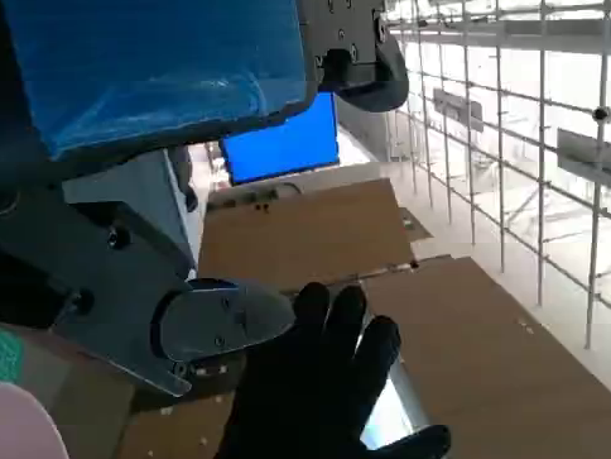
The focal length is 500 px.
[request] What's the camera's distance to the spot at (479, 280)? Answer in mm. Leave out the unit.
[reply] 3512
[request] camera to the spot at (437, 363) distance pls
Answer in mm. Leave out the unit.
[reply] 2869
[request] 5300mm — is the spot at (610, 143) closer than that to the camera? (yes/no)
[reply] Yes
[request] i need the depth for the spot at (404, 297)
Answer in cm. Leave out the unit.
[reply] 343.4
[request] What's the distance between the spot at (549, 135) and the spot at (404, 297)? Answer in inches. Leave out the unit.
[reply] 62.1
